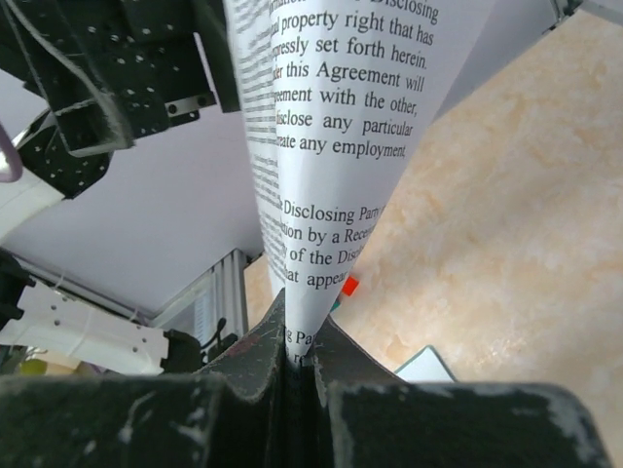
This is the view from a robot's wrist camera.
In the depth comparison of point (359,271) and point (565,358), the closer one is point (565,358).
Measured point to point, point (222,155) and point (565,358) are 23.2 inches apart.
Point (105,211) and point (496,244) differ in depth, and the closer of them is point (496,244).
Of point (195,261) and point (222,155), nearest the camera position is point (222,155).
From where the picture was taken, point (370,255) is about 25.0 inches away.
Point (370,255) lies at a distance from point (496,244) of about 7.4 inches.
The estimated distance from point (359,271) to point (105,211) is 19.2 inches.
